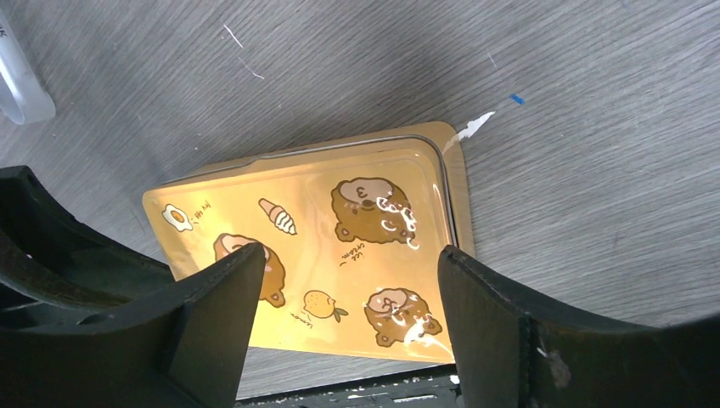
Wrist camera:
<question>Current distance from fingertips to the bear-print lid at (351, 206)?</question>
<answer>About 28 millimeters</answer>
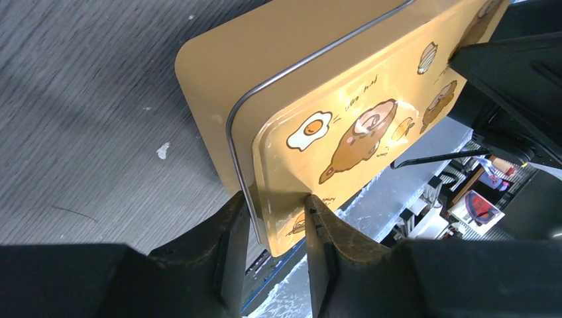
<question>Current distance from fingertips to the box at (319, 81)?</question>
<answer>About 71 millimeters</answer>
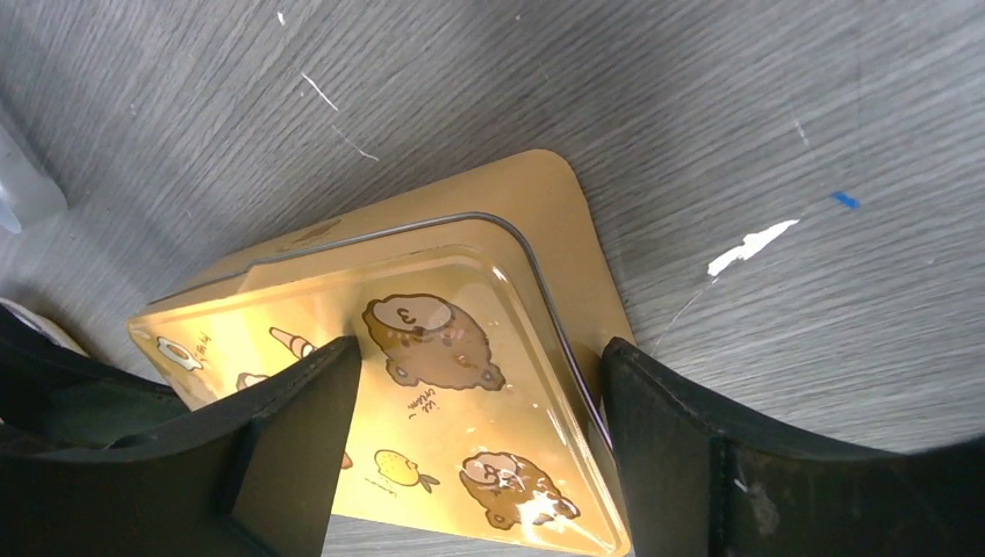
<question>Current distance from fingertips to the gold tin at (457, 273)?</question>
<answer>About 40 millimeters</answer>
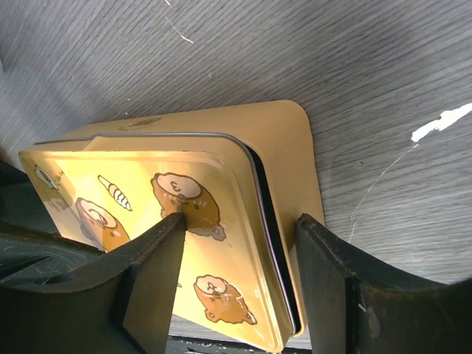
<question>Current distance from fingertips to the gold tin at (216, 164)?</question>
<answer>About 42 millimeters</answer>
